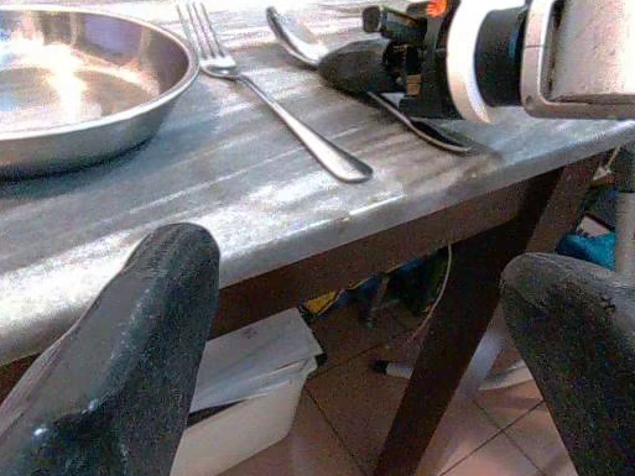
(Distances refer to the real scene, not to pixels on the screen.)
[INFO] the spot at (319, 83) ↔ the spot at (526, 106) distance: 13.9 cm.
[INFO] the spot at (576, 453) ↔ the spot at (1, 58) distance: 29.9 cm.
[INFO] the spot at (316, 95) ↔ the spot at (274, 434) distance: 70.2 cm.
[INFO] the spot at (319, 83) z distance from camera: 31.8 cm.
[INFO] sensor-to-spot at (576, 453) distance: 7.9 cm.
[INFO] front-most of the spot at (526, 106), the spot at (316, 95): The spot at (526, 106).
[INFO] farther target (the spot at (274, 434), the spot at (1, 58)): The spot at (274, 434).
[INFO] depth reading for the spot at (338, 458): 87.4 cm.
